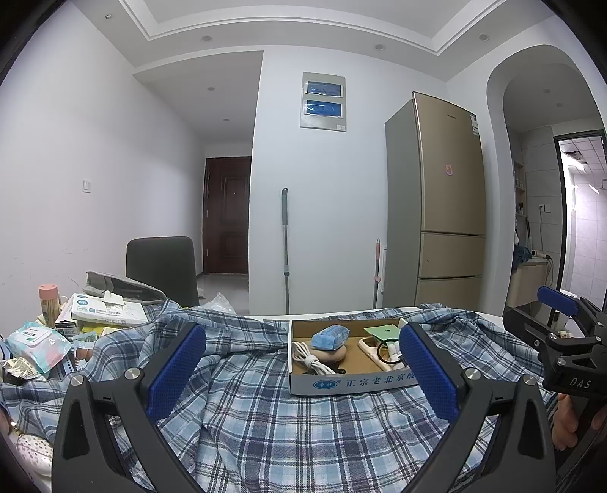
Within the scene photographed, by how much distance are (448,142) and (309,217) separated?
1011 mm

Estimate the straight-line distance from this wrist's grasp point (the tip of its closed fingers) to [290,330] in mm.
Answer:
283

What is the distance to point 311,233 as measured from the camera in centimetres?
152.6

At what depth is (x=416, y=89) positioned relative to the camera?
144.7 cm

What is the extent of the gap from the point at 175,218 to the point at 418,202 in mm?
2954

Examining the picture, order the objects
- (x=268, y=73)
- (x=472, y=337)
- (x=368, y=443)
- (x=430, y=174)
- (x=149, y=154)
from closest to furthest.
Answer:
(x=368, y=443), (x=472, y=337), (x=430, y=174), (x=268, y=73), (x=149, y=154)

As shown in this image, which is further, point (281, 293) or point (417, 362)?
point (281, 293)

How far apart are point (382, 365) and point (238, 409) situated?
23.3 centimetres

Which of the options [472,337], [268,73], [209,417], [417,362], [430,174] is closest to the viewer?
[417,362]

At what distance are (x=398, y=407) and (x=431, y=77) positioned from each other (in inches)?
97.05

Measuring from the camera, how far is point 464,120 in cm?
100.5

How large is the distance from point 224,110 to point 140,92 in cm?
124.1

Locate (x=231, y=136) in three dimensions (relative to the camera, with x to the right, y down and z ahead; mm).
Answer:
(-1255, -2081, 3548)

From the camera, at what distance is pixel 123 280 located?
0.425 metres

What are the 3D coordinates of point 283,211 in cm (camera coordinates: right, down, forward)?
(-12.4, -28.7, 147.7)

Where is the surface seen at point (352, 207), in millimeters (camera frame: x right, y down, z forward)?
(334, -328, 1531)

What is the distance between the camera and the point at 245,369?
0.335m

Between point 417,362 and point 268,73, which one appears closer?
point 417,362

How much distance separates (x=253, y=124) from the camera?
10.020 ft

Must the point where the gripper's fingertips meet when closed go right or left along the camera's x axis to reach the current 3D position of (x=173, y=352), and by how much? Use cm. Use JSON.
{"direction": "left", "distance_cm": 5.5}

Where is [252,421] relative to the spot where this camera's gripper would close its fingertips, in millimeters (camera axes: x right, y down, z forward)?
(-60, 163, 93)

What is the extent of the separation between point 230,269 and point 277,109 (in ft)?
10.458

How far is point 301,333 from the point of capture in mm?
451

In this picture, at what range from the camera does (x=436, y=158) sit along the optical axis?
1030mm

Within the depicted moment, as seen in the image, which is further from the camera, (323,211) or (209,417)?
(323,211)

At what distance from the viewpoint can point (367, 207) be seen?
5.047 ft

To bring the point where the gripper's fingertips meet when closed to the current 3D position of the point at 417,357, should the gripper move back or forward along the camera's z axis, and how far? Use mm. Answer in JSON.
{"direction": "back", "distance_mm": 41}
